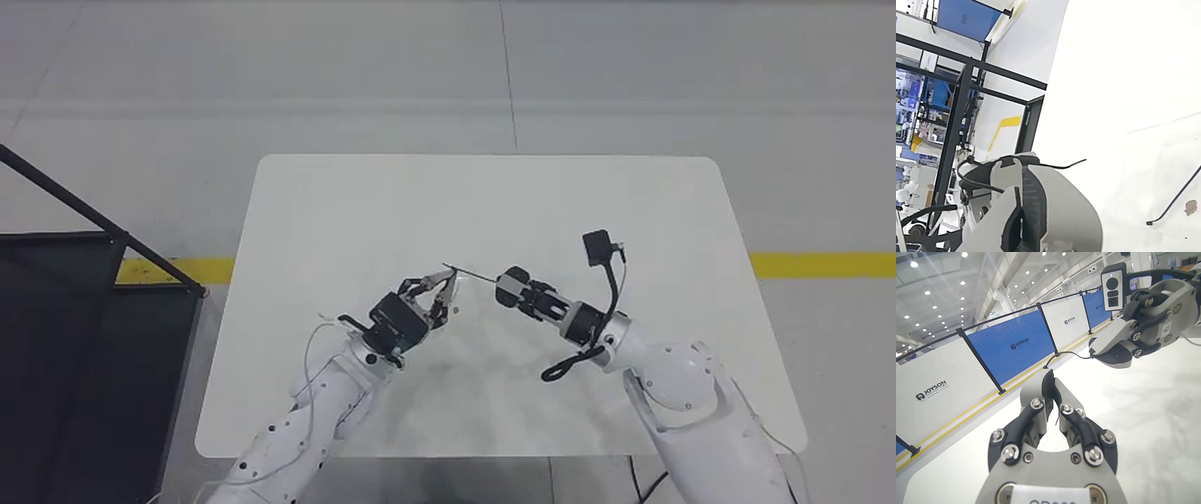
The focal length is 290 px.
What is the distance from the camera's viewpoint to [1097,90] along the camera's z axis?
0.447m

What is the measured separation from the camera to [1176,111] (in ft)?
0.976

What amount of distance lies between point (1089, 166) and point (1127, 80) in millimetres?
126

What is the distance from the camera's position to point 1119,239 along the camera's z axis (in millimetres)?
317

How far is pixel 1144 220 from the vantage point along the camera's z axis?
293 mm

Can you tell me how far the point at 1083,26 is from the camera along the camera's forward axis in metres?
0.546

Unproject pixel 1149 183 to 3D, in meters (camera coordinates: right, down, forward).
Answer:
(0.104, 0.059, 0.302)

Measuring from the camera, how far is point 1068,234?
87 millimetres

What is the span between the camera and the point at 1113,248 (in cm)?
32.2

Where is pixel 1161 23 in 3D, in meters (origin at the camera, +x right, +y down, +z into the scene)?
(0.131, -0.121, 0.357)

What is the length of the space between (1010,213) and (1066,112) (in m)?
0.421

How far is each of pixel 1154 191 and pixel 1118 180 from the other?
0.195 feet

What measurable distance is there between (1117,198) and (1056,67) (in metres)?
0.351

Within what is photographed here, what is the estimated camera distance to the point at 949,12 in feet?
11.014

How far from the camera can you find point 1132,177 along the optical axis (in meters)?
0.328

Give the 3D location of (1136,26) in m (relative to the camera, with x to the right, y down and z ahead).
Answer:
(0.115, -0.131, 0.398)

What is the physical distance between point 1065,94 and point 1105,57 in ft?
0.386
